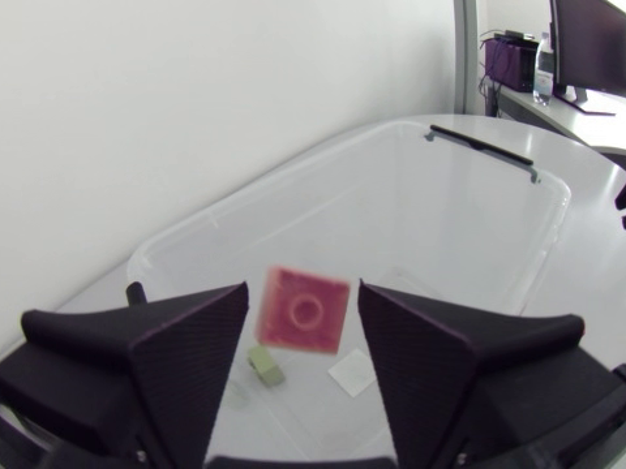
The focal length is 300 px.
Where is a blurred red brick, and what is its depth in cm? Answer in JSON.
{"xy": [308, 310], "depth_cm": 9.4}
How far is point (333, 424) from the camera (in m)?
0.22
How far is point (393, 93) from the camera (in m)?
0.85
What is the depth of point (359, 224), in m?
0.29
